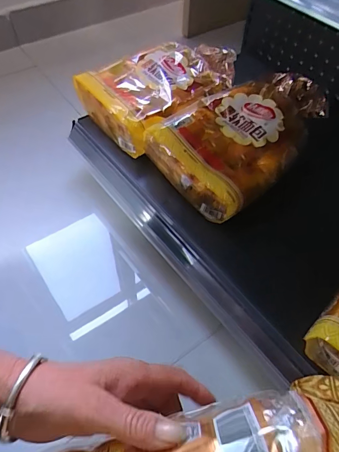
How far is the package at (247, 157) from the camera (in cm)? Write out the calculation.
Opposite edges: (172, 185), (312, 81)
Real size ≈ 27.3 cm
Apparent size = sqrt((312 - 172)^2 + (185 - 81)^2) = 174 px
Focal length ≈ 350 px
Distance = focal length * real size / apparent size = 350 * 27.3 / 174 = 54.9 cm
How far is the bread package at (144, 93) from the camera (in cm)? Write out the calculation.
Opposite edges: (113, 141), (233, 50)
Real size ≈ 26.9 cm
Apparent size = sqrt((233 - 113)^2 + (141 - 50)^2) = 151 px
Distance = focal length * real size / apparent size = 350 * 26.9 / 151 = 62.4 cm
